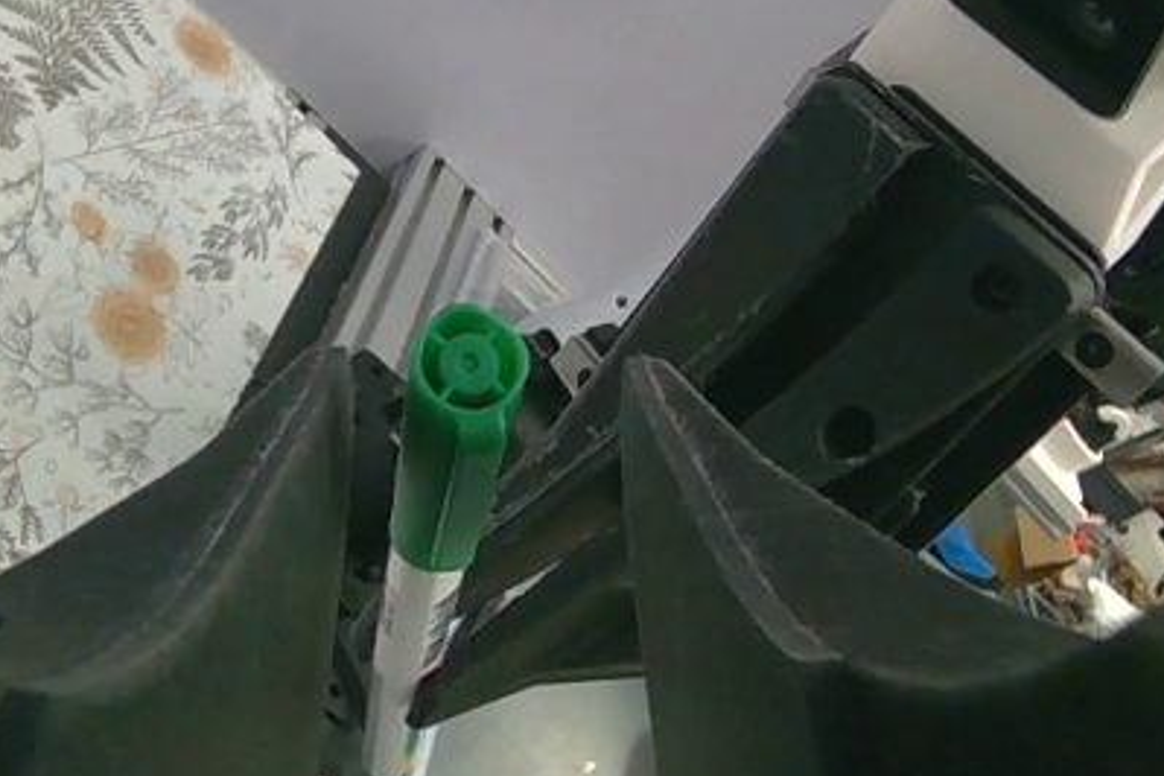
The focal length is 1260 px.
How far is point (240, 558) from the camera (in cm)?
8.4
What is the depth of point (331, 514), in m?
0.118
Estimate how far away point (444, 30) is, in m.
0.809
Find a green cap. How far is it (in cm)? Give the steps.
Position in the image: (471, 354)
Endpoints: (406, 425), (502, 452)
Size in the image = √((502 - 406)² + (452 - 425)²) = 100 px
Real size ≈ 1.1 cm
Depth = focal length · real size / size in the image = 1260 · 1.1 / 100 = 13.9 cm
